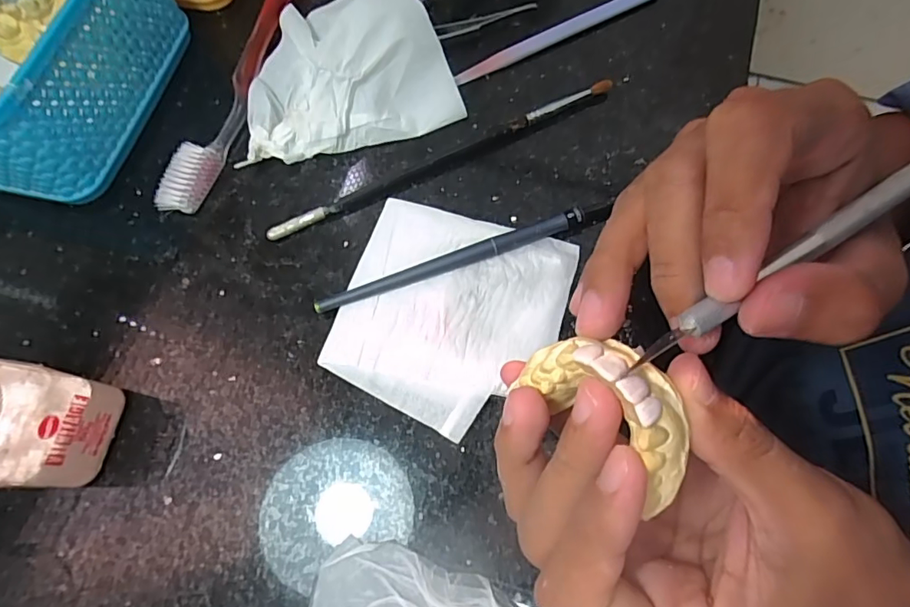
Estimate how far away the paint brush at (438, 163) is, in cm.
25.9
